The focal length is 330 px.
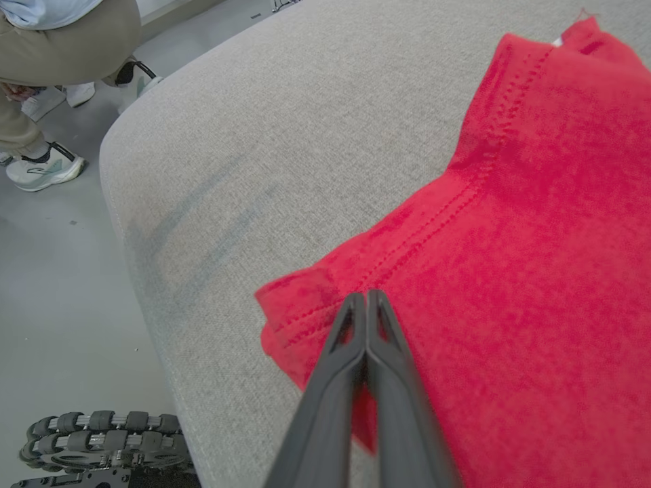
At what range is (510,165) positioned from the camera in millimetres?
111

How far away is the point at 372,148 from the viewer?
0.193 m

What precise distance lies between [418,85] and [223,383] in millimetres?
210

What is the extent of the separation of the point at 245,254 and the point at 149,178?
13.2cm

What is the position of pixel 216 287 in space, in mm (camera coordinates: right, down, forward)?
(-55, 22, 176)

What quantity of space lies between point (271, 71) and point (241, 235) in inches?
7.70

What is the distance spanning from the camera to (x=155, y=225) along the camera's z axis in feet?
0.736

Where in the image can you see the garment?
(604, 203)

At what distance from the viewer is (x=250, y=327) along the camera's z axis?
15.4 centimetres

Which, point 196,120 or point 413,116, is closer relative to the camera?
point 413,116

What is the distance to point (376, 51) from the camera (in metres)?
0.259

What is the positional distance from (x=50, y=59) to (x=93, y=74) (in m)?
0.099

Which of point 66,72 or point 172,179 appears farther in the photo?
point 66,72

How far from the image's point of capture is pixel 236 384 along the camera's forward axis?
0.478 feet

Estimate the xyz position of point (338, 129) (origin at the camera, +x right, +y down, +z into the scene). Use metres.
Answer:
(0.009, -0.074, 0.215)

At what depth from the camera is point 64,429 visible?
36.3 cm

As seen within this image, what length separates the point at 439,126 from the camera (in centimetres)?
18.8

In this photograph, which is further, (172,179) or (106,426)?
(106,426)
